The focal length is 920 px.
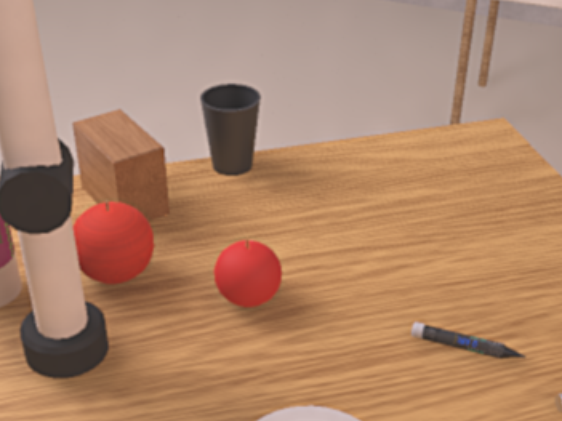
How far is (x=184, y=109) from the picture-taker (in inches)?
111.01

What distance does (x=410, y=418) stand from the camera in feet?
2.348

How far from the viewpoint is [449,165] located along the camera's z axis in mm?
1038

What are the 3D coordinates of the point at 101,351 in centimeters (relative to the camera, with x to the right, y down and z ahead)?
(-15.0, 11.8, 75.7)

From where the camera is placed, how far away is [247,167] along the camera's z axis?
101.8 centimetres

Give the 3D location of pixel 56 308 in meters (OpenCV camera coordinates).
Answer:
(-0.178, 0.078, 0.722)

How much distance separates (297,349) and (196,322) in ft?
0.315

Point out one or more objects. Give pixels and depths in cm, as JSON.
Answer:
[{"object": "cup", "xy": [231, 127], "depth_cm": 97.4}, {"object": "block", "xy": [122, 164], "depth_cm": 88.9}]

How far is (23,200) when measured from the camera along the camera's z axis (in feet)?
2.146

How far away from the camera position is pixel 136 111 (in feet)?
9.218

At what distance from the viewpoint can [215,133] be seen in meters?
0.986

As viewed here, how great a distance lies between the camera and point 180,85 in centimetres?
295.6
